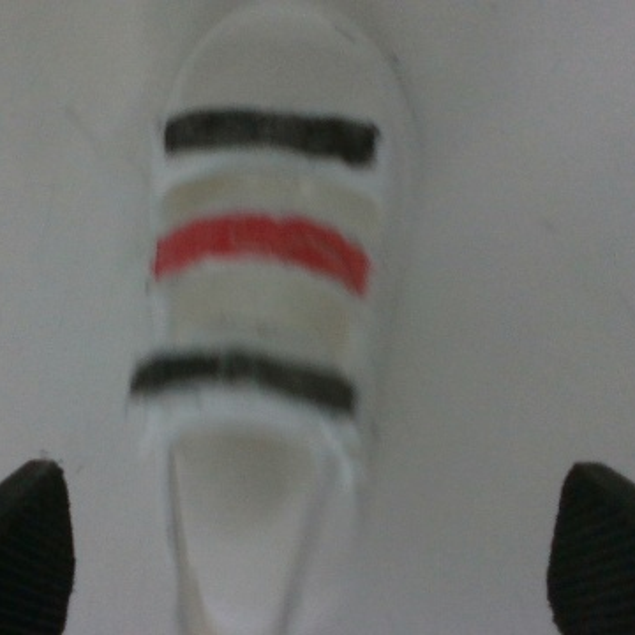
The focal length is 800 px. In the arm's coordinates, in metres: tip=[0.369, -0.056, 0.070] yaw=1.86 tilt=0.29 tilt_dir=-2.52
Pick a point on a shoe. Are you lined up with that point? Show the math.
Shoe: pixel (265, 300)
Going straight down, the gripper lands at: (315, 454)
Gap right in the picture ≈ -0.011 m
Gap up in the picture ≈ 0.033 m
Picture right, in the arm's axes = (cos(yaw), sin(yaw)) = (cos(1.86), sin(1.86)) = (-0.285, 0.958)
Picture up, in the arm's axes = (-sin(yaw), cos(yaw)) = (-0.958, -0.285)
Move = gap right × picture right + gap up × picture up = -0.011 × (-0.285, 0.958) + 0.033 × (-0.958, -0.285) = (-0.028, -0.020) m
New position = tip + move = (0.369, -0.056) + (-0.028, -0.020) = (0.341, -0.076) m
Length of the move = √((-0.028)² + (-0.020)²) = 0.034 m
Lined up (within 0.02 m)? 0.034 ≥ 0.02, so no
